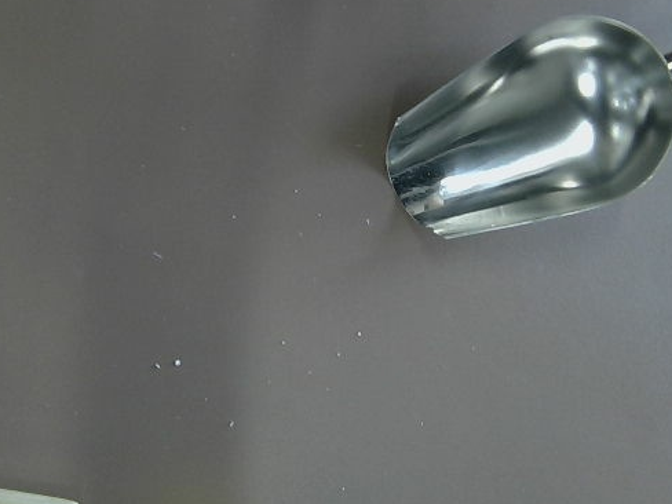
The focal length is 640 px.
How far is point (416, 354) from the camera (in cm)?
36.3
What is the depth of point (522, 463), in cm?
36.5
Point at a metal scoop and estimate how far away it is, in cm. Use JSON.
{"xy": [530, 128], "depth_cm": 33.9}
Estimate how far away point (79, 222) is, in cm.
35.5
